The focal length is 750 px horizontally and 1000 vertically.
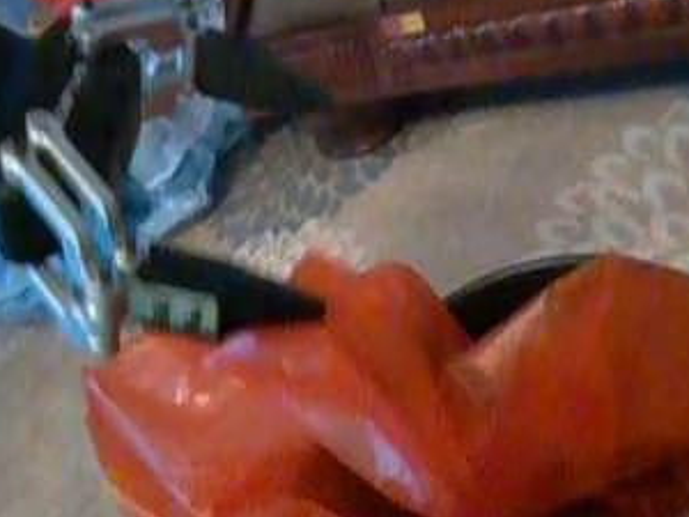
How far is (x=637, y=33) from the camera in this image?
29.16 inches

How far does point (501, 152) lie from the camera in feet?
3.006

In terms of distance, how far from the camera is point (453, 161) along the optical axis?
3.118 feet

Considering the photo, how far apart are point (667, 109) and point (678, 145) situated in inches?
2.18

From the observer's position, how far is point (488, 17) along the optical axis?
825 millimetres

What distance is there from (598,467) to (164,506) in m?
0.178

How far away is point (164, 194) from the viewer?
3.672 feet

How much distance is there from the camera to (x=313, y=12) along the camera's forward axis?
94.9 centimetres

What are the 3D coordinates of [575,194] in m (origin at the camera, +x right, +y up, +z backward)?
(0.255, 0.053, -0.807)

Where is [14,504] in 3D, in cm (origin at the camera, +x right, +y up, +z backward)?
(-37.5, -21.3, -90.2)

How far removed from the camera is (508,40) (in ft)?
2.700

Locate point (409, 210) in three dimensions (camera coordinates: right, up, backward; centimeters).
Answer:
(8.4, 4.4, -93.5)

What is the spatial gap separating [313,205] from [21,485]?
43.8 centimetres

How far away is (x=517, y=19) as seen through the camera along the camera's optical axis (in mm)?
808

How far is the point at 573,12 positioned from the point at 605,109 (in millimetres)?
137

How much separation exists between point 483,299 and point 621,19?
0.480 metres

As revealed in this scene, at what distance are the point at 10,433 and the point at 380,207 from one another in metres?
0.519

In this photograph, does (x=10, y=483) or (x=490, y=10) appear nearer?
(x=490, y=10)

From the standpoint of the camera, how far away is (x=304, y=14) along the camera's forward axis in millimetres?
956
